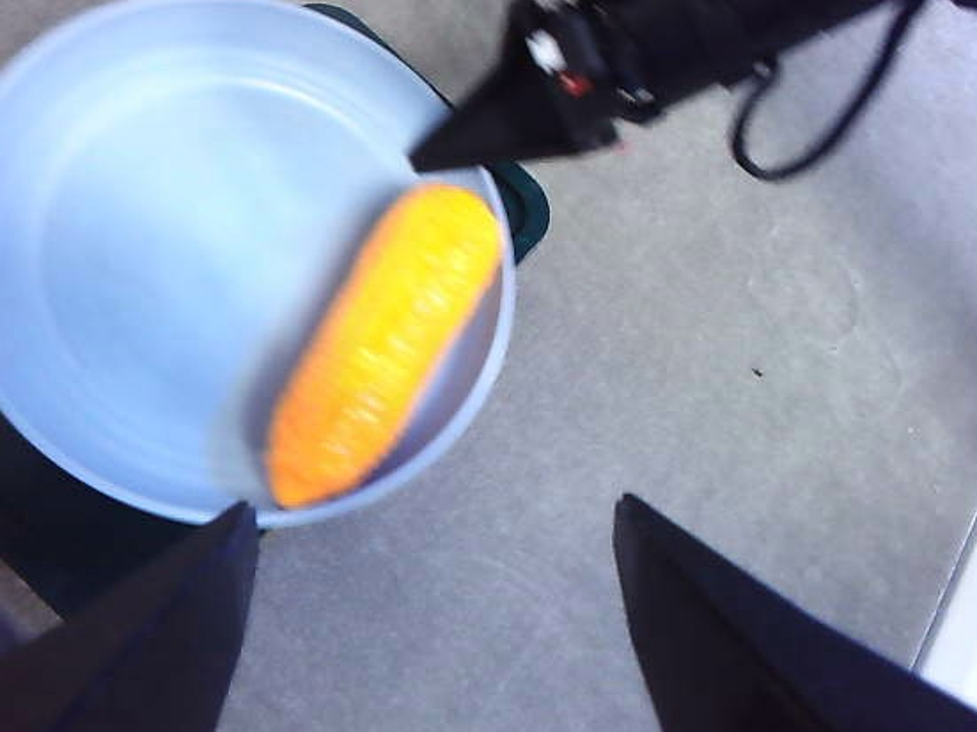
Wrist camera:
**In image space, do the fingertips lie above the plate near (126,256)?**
No

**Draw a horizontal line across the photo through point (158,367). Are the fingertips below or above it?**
Below

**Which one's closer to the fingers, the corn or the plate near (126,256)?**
The corn

